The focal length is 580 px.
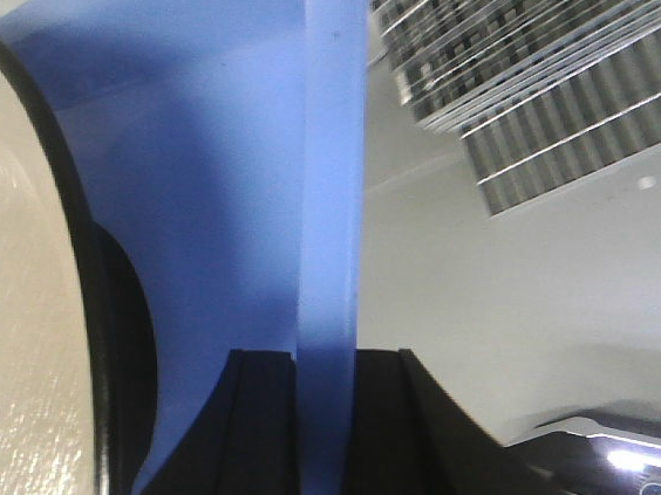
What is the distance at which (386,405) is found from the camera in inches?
3.66

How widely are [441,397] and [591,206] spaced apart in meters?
1.073

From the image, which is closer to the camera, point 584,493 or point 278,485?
point 278,485

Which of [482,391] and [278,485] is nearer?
[278,485]

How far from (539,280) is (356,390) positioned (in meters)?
1.104

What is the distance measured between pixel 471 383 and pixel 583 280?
0.310 m

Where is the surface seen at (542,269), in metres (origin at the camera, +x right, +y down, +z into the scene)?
(0.405, 0.043, 1.125)

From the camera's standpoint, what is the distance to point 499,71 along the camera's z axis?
1.038 metres

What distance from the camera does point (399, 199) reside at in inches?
53.51

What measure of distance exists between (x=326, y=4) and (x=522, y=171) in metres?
1.110

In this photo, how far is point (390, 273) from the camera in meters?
1.383

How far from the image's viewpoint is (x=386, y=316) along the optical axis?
1383 millimetres

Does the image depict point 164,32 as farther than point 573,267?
No

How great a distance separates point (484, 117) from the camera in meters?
1.179

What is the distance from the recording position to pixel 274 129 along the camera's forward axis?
0.171 metres

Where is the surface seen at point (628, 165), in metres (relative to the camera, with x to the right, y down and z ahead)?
(0.513, -0.142, 1.014)

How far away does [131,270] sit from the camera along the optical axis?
21.1 centimetres

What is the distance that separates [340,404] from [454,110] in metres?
1.099

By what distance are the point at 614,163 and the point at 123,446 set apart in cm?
106.6

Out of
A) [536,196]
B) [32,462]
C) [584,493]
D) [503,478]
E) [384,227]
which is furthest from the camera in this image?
[384,227]

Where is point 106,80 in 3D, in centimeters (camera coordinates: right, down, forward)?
(-7.9, -5.9, 20.4)

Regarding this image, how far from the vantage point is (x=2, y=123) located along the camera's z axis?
0.526ft

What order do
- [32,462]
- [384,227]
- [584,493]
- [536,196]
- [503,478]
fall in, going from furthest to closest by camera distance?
[384,227]
[536,196]
[584,493]
[32,462]
[503,478]
